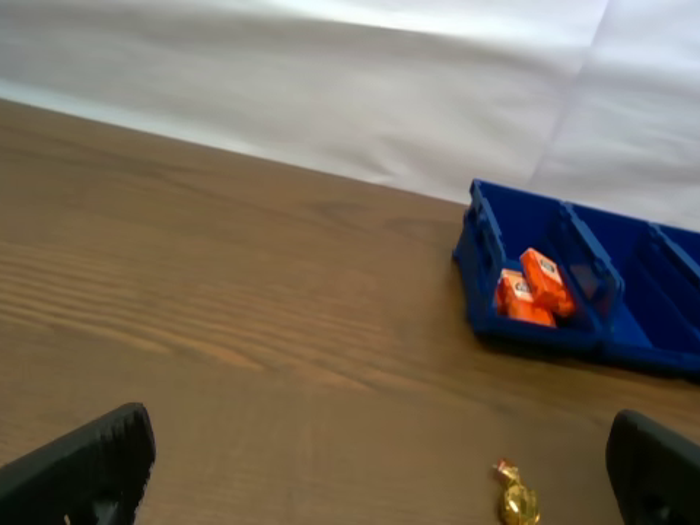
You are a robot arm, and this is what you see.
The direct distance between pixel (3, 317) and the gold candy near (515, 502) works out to 339 mm.
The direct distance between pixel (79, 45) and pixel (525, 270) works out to 553 mm.
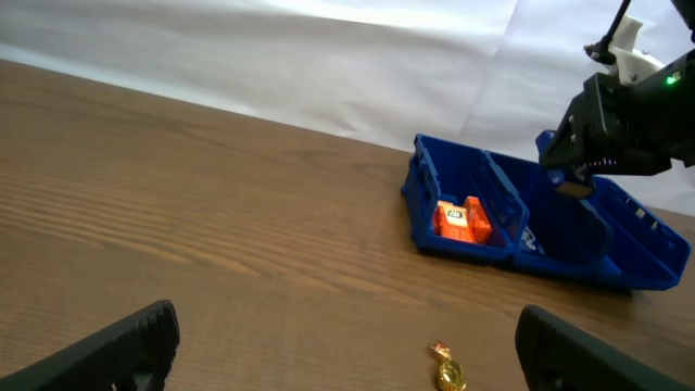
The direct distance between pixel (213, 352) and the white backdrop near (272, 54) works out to 440 mm.
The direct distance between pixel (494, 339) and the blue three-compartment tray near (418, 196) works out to 173 mm.
